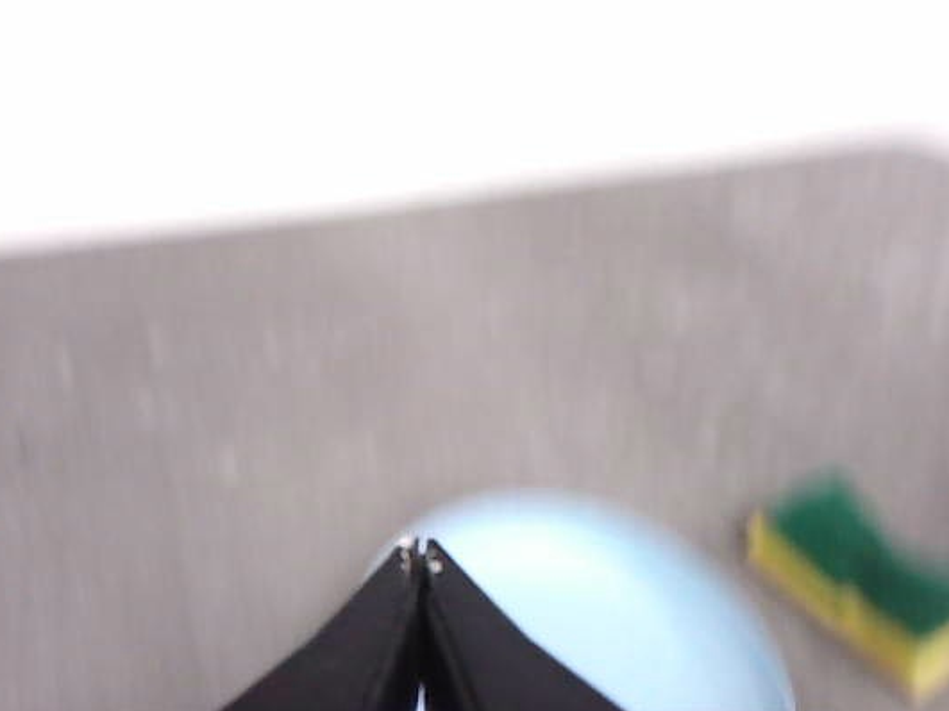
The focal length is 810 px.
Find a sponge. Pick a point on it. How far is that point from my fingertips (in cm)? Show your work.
Where the fingertips would meet: pixel (418, 566), depth ~ 13.3 cm
Sponge: pixel (873, 579), depth ~ 40.6 cm
Forward = object depth - fingertip depth = 40.6 - 13.3 = 27.3 cm
Right of the fingertips ~ 22.6 cm
Down from the fingertips ~ 6.1 cm
Distance = sqrt(forward**2 + right**2 + down**2) = sqrt(27.3**2 + 22.6**2 + 6.1**2) = 36.0 cm
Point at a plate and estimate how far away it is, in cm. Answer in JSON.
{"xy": [604, 610], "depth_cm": 40.8}
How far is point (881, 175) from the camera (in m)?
0.879
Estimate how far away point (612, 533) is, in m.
0.455
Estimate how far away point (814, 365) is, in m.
0.604
